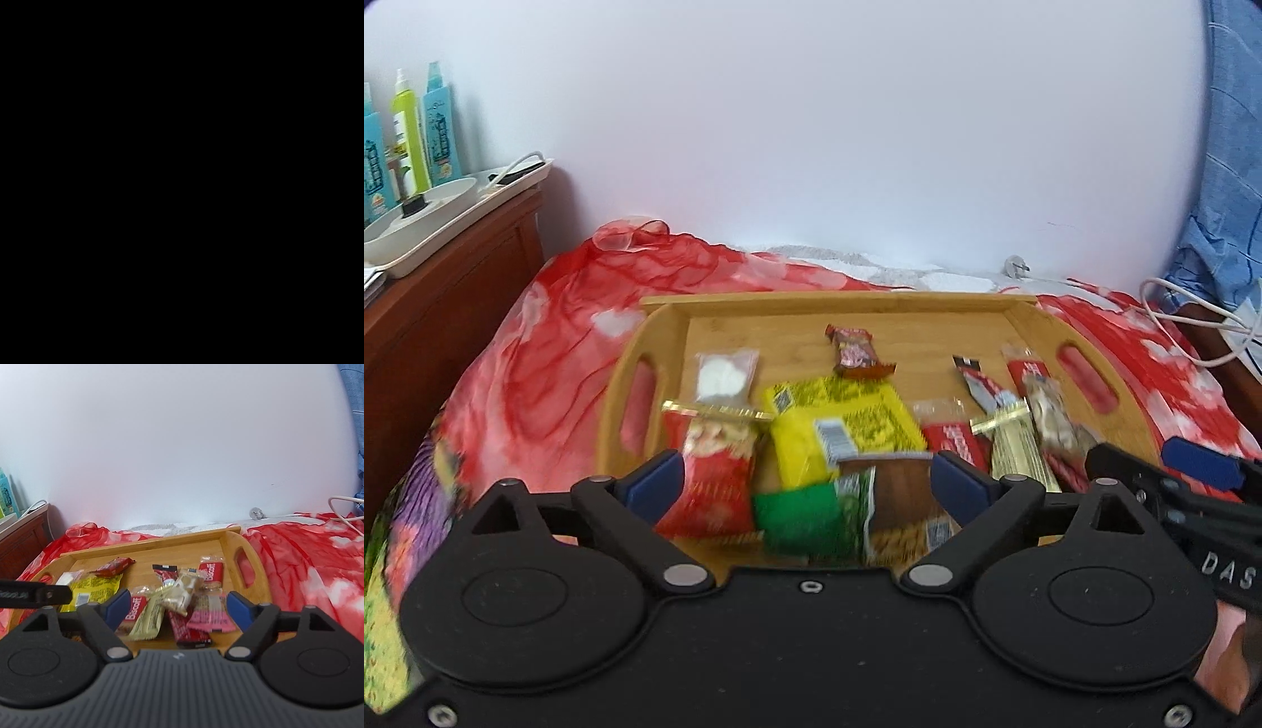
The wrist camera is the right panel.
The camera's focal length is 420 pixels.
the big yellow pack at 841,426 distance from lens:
0.239 m
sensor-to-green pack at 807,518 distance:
0.181 m
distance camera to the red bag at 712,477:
0.186 m
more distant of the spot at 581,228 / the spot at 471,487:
The spot at 581,228
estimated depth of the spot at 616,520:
0.074 m
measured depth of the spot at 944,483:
0.127 m
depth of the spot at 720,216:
0.524 m
